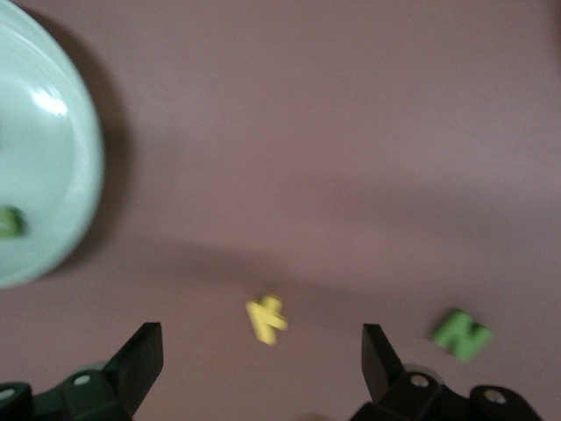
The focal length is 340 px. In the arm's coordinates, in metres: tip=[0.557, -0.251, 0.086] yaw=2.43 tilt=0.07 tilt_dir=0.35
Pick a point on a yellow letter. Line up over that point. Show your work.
Yellow letter: pixel (266, 317)
Where the gripper would land: (274, 278)
Gap right in the image ≈ -0.006 m
Gap up in the image ≈ -0.027 m
Image right, in the arm's axes = (cos(yaw), sin(yaw)) = (cos(2.43), sin(2.43)) = (-0.757, 0.653)
Image up, in the arm's axes = (-sin(yaw), cos(yaw)) = (-0.653, -0.757)
Move = gap right × image right + gap up × image up = -0.006 × (-0.757, 0.653) + (-0.027) × (-0.653, -0.757) = (0.022, 0.017) m
Target = tip + move = (0.557, -0.251) + (0.022, 0.017) = (0.579, -0.234) m
Length of the move = √(0.022² + 0.017²) = 0.028 m
Already lined up (within 0.02 m)? 0.028 ≥ 0.02, so no
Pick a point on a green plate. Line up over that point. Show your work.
Green plate: pixel (43, 132)
Where the gripper would land: (274, 278)
Gap right in the image ≈ -0.159 m
Gap up in the image ≈ 0.111 m
Image right, in the arm's axes = (cos(yaw), sin(yaw)) = (cos(2.43), sin(2.43)) = (-0.757, 0.653)
Image up, in the arm's axes = (-sin(yaw), cos(yaw)) = (-0.653, -0.757)
Move = gap right × image right + gap up × image up = -0.159 × (-0.757, 0.653) + 0.111 × (-0.653, -0.757) = (0.048, -0.188) m
Target = tip + move = (0.557, -0.251) + (0.048, -0.188) = (0.605, -0.439) m
Length of the move = √(0.048² + (-0.188)²) = 0.194 m
Already lined up (within 0.02 m)? 0.194 ≥ 0.02, so no
